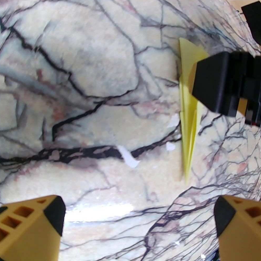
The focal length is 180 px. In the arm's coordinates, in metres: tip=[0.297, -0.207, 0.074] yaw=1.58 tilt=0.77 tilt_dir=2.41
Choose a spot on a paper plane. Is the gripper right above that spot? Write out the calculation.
Paper plane: pixel (188, 129)
Going straight down, the gripper lands at: (89, 177)
Error right in the image ≈ 0.130 m
Error up in the image ≈ 0.044 m
Image right, in the arm's axes = (cos(yaw), sin(yaw)) = (cos(1.58), sin(1.58)) = (-0.009, 1.000)
Image up, in the arm's axes = (-sin(yaw), cos(yaw)) = (-1.000, -0.009)
Move = error right × image right + error up × image up = 0.130 × (-0.009, 1.000) + 0.044 × (-1.000, -0.009) = (-0.045, 0.130) m
New position = tip + move = (0.297, -0.207) + (-0.045, 0.130) = (0.252, -0.077) m
Length of the move = √((-0.045)² + 0.130²) = 0.138 m
Lined up (within 0.02 m)? 0.138 ≥ 0.02, so no
